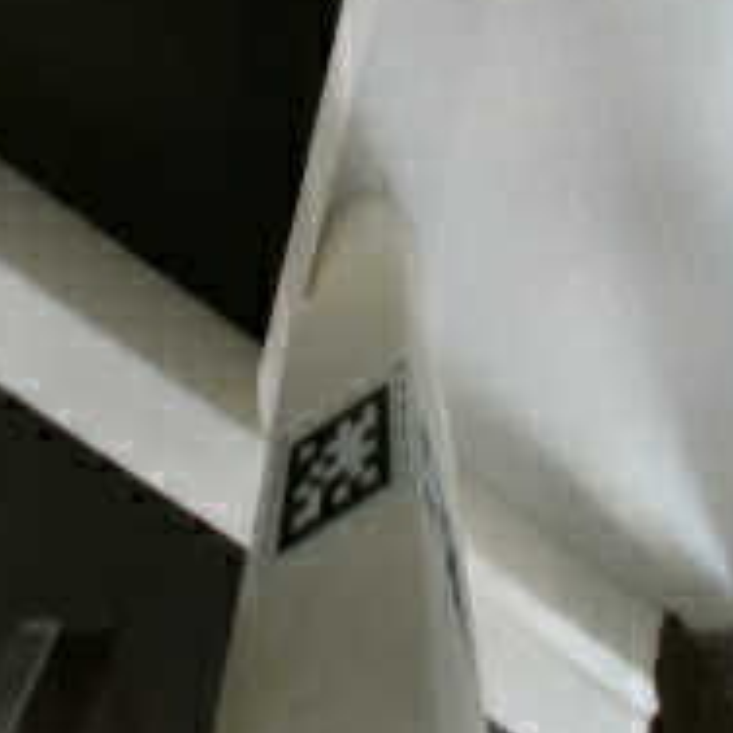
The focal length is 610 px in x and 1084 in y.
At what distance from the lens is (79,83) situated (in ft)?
0.567

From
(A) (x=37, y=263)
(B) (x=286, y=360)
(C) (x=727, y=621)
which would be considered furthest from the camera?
(C) (x=727, y=621)

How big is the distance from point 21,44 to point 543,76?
0.145 metres

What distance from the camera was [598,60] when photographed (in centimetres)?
16.7

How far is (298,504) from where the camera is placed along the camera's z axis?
102 mm

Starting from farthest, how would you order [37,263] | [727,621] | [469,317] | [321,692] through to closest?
[727,621] > [469,317] > [37,263] > [321,692]

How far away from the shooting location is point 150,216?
0.182 meters

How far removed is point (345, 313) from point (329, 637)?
65 millimetres

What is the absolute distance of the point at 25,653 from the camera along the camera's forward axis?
0.249ft

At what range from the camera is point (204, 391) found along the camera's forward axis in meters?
0.169

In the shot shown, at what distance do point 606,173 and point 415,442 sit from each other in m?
0.104

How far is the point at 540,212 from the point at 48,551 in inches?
6.92

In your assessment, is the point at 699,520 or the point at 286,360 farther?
the point at 699,520

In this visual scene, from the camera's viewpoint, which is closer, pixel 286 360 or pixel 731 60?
pixel 286 360

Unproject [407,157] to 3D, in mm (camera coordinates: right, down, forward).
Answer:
(12, -34, 175)

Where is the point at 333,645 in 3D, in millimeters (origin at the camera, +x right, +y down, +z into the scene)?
(-4, 20, 79)

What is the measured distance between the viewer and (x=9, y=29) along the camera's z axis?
0.170 meters

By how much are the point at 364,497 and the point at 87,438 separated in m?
0.107

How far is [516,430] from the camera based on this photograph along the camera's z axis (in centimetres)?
19.5

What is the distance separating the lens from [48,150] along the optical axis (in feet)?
0.584

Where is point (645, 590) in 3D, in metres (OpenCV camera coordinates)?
(0.093, 0.042, 0.208)

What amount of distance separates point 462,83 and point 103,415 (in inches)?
4.36

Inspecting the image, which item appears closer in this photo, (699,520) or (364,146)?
(364,146)
